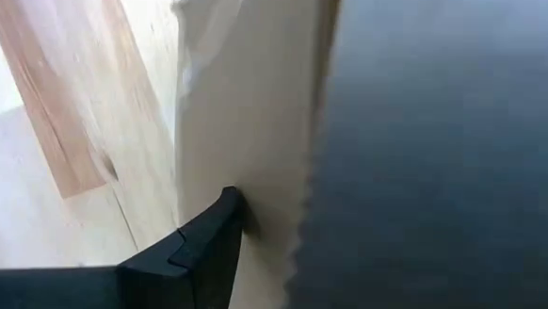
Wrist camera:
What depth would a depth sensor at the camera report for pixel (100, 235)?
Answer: 21.9 cm.
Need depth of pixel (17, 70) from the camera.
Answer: 21.4 cm.
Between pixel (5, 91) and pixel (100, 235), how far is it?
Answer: 12.1 cm.
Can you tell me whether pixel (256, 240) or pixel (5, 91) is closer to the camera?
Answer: Pixel (256, 240).
